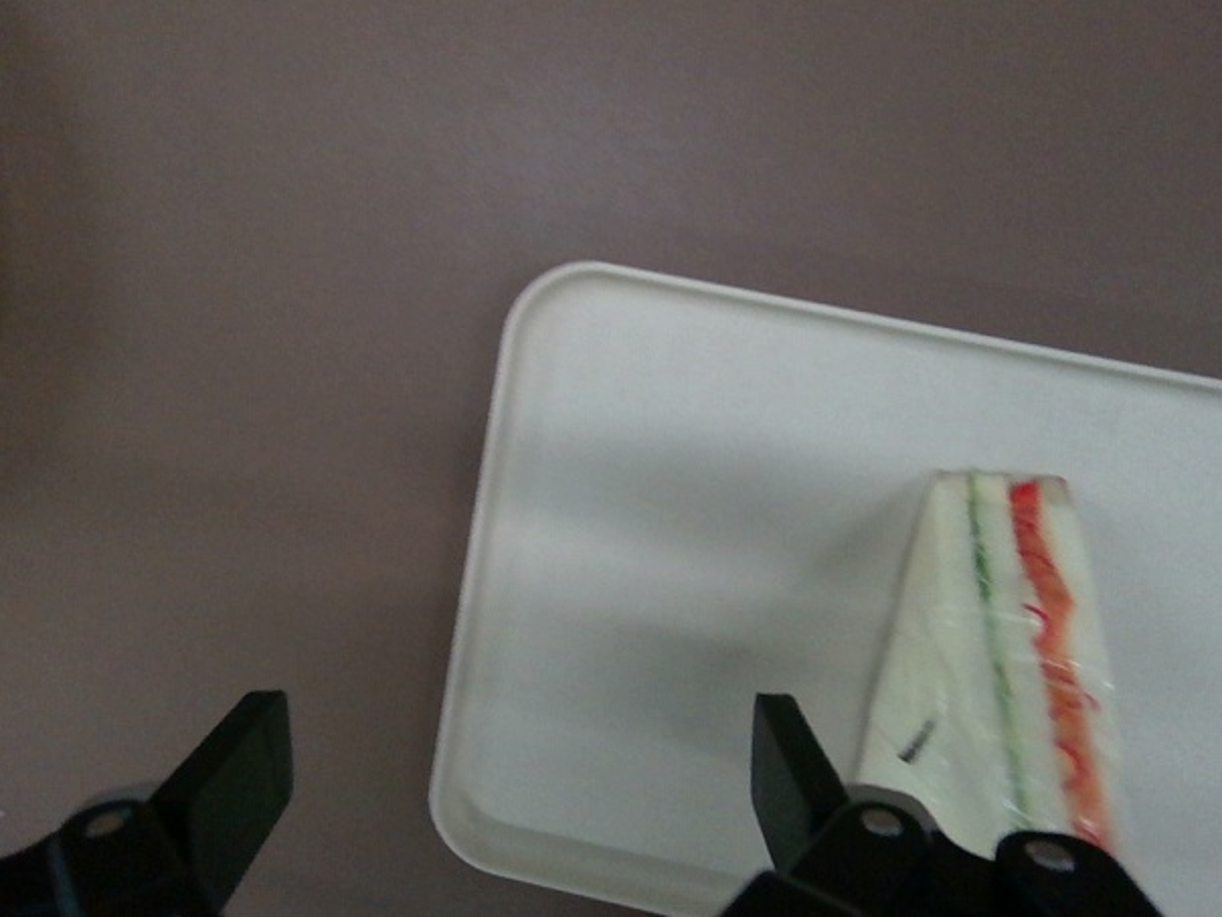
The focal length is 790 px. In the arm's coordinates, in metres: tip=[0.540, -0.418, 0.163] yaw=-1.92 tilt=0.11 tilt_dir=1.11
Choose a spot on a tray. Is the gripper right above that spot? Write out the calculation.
Tray: at (662, 543)
Going straight down, the gripper lands at: (598, 520)
Gap right in the picture: about 0.026 m
Gap up in the picture: about -0.010 m
Picture right, in the arm's axes = (cos(yaw), sin(yaw)) = (cos(-1.92), sin(-1.92)) = (-0.342, -0.940)
Picture up, in the arm's axes = (-sin(yaw), cos(yaw)) = (0.940, -0.342)
Move = gap right * picture right + gap up * picture up = 0.026 * (-0.342, -0.940) + (-0.010) * (0.940, -0.342) = (-0.018, -0.021) m
New position = tip + move = (0.540, -0.418) + (-0.018, -0.021) = (0.522, -0.439) m
Length of the move = sqrt((-0.018)^2 + (-0.021)^2) = 0.028 m
Lined up (within 0.02 m)? 0.028 >= 0.02, so no
